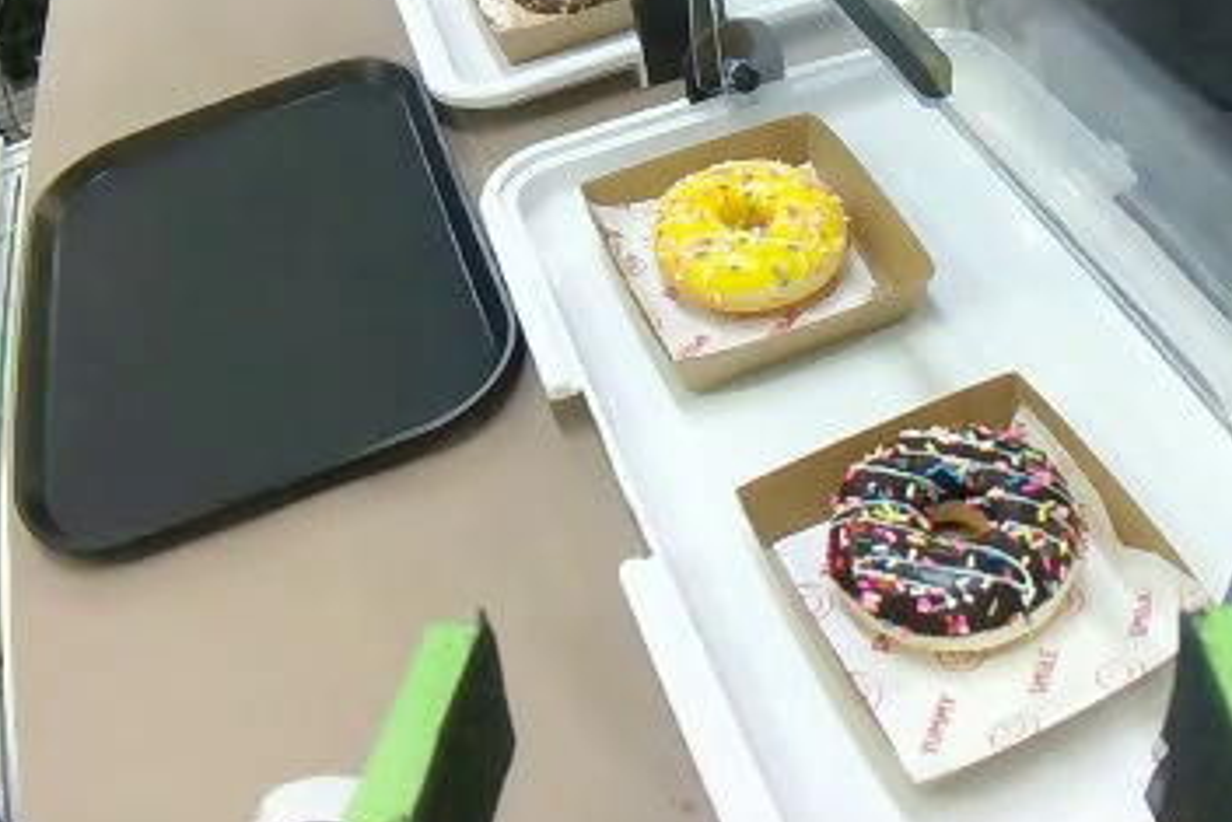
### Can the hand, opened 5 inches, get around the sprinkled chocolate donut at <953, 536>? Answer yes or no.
Yes.

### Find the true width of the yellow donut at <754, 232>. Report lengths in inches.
3 inches.

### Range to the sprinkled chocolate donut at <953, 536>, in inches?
18 inches.

